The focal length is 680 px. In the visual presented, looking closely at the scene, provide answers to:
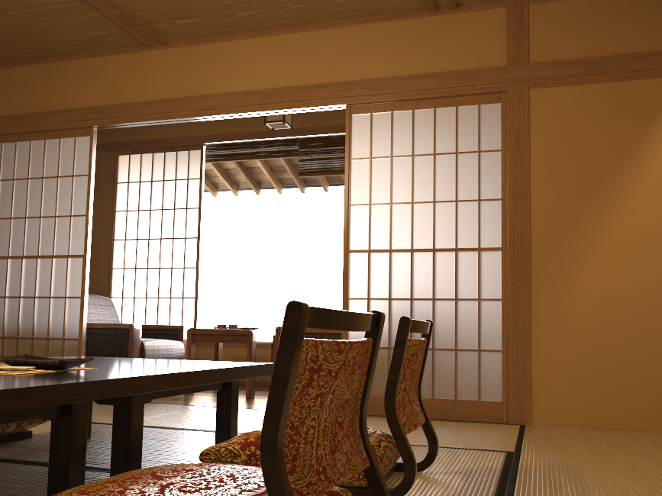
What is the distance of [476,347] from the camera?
22.5 ft

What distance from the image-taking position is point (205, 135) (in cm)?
652

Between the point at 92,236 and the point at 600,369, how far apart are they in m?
5.00

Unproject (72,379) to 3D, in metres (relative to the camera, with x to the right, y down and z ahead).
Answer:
(-0.67, 0.34, 1.73)

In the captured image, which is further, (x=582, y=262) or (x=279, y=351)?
(x=582, y=262)

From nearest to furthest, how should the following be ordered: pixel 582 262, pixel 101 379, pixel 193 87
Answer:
pixel 101 379 < pixel 582 262 < pixel 193 87

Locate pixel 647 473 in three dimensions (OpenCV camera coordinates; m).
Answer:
(1.16, 0.83, 2.48)

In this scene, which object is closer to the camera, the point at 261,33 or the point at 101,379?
the point at 101,379

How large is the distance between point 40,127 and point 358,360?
14.3ft

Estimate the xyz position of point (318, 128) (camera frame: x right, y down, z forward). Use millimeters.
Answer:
(-118, -1083, 6178)

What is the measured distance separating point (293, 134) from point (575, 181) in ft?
9.89

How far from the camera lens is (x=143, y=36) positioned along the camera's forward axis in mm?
4697

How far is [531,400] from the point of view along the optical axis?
377 centimetres

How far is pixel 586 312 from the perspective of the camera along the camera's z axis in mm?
3757

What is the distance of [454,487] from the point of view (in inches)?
85.2

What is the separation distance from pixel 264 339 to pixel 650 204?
2.84 m

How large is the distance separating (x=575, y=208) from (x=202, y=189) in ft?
12.2

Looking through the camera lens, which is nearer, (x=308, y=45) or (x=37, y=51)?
(x=308, y=45)

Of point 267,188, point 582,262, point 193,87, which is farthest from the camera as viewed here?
point 267,188

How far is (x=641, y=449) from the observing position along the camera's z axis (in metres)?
3.02

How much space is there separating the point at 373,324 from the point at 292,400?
0.39m

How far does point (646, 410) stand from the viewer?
11.8ft

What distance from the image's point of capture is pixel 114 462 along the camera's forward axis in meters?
2.05
